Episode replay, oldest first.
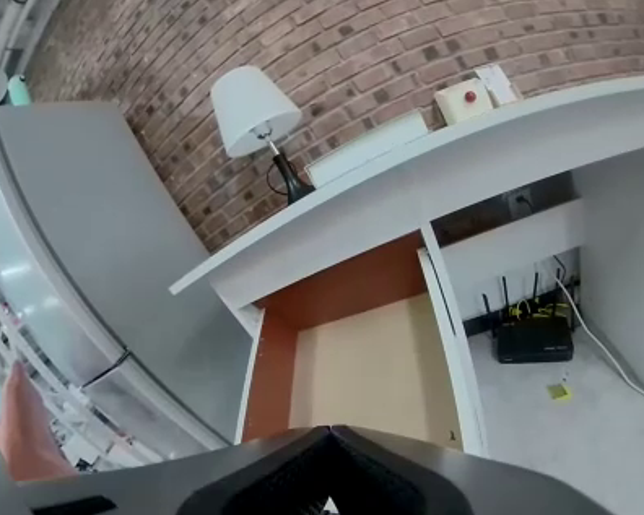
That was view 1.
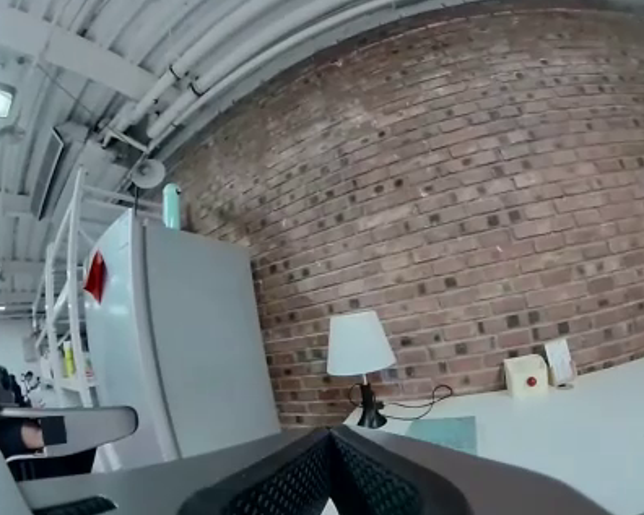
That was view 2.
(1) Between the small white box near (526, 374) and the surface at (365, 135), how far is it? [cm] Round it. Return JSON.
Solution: {"estimate_cm": 104}
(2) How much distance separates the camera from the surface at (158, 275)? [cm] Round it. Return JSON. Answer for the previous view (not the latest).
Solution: {"estimate_cm": 67}
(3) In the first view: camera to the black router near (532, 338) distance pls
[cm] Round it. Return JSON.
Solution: {"estimate_cm": 62}
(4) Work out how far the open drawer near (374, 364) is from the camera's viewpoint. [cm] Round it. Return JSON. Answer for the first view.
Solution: {"estimate_cm": 33}
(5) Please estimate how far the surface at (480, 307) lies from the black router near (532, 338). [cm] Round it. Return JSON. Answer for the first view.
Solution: {"estimate_cm": 21}
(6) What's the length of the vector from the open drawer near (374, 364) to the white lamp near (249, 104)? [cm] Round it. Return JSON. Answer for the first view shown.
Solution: {"estimate_cm": 59}
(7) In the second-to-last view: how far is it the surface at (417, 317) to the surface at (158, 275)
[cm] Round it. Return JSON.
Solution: {"estimate_cm": 71}
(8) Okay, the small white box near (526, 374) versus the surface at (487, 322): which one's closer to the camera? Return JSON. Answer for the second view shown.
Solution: {"estimate": "small white box near (526, 374)"}
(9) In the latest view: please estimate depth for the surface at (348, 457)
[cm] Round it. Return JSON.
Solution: {"estimate_cm": 8}
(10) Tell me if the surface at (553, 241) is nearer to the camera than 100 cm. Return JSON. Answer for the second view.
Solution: {"estimate": true}
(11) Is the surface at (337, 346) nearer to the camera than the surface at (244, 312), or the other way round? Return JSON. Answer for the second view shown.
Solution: {"estimate": "surface at (337, 346)"}
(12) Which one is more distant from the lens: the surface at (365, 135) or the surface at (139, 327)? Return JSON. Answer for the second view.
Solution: {"estimate": "surface at (365, 135)"}
